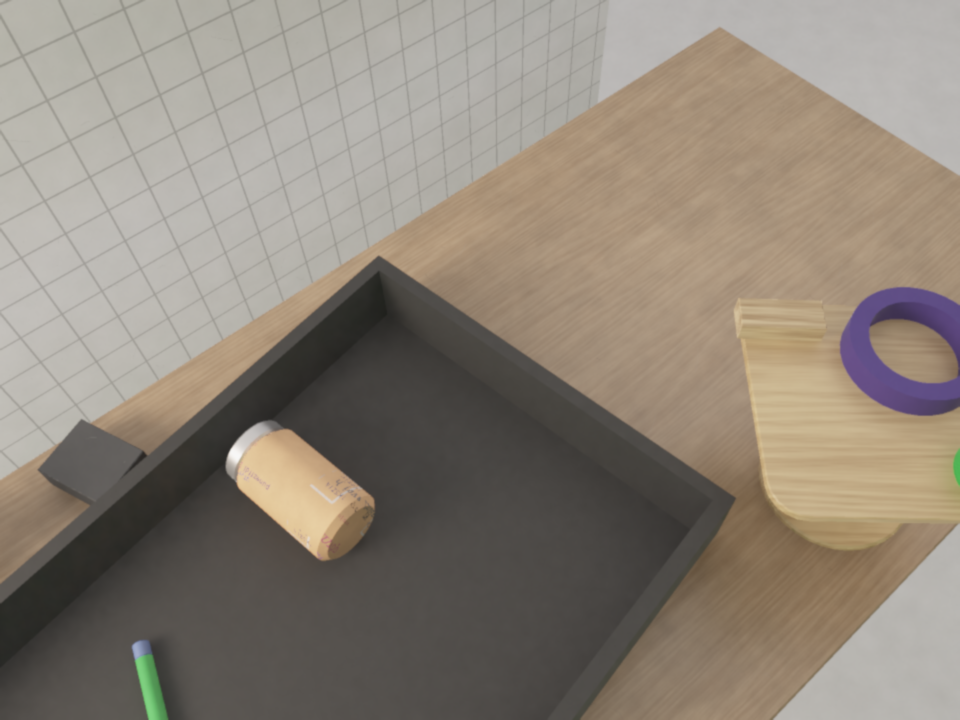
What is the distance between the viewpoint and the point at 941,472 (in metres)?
0.642

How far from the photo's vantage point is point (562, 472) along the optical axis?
80.0 centimetres

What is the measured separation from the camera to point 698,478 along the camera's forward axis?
715 millimetres

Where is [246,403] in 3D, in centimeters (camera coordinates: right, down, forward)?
(-21.0, 3.9, 78.7)

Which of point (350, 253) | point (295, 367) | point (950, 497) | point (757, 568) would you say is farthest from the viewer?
point (350, 253)

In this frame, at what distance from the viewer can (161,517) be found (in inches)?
30.74

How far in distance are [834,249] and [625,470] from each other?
36.9cm

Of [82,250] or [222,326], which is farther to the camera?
[222,326]

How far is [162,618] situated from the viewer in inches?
28.97

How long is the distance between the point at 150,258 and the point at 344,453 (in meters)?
0.400

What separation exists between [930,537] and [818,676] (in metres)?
0.905

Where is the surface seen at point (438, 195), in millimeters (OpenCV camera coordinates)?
(-63, -251, 1333)

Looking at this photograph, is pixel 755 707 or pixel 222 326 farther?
pixel 222 326

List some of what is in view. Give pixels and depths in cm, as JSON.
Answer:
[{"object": "box", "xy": [89, 462], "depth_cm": 78.3}]

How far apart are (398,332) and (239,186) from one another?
0.321 meters

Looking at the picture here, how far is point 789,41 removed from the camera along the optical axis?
8.125 feet

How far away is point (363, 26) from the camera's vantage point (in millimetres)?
1019

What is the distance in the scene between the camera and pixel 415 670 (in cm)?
70.8
